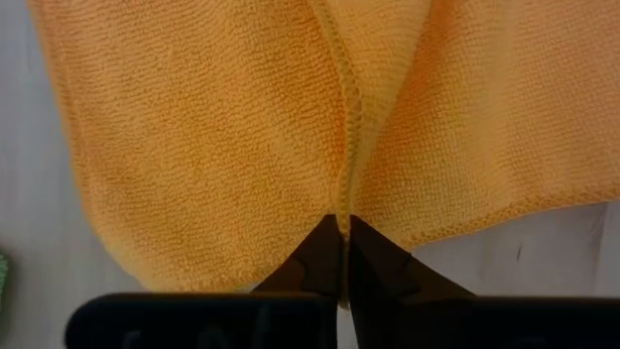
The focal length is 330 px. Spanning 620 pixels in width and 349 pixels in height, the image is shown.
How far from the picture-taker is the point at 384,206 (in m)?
0.119

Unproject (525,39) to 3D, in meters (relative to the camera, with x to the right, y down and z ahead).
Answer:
(0.078, -0.049, 0.116)

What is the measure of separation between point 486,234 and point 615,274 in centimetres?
5.7

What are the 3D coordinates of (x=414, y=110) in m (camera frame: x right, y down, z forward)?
(0.037, -0.023, 0.116)

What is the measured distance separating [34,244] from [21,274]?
0.045 ft

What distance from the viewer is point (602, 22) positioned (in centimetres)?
11.5

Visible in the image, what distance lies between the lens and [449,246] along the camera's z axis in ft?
0.424

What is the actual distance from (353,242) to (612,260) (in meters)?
0.120

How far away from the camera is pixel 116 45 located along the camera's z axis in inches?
4.70

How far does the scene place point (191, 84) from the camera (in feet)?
0.395

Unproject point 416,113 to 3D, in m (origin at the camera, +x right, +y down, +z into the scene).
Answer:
(0.038, -0.022, 0.116)

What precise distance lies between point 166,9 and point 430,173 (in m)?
0.113

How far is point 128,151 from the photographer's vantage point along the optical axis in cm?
12.2

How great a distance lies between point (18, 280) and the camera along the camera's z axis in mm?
134

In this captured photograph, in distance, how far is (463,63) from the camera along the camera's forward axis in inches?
4.45

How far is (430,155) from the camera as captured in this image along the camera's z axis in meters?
0.116

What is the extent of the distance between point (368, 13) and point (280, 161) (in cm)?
5.9

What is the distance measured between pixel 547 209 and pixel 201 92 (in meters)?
0.138
